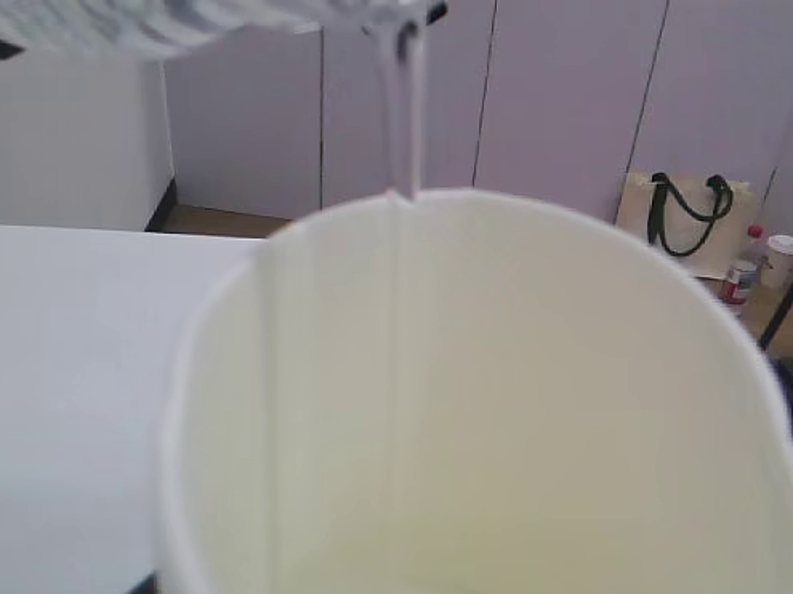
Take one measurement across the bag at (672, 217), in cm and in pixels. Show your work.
Physical size ≈ 37.4 cm
Endpoints: (620, 205), (746, 235)
Size in the image = √((746 − 620)² + (235 − 205)²) = 130 px
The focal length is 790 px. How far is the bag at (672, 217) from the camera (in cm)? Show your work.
Distance from the camera = focal length × physical size / size in the image = 790 × 37.4 / 130 = 227.3 cm
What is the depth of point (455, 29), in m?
1.862
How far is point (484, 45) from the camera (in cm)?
188.8
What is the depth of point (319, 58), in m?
1.885
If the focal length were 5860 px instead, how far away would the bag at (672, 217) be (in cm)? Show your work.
Distance from the camera = focal length × physical size / size in the image = 5860 × 37.4 / 130 = 1685.9 cm
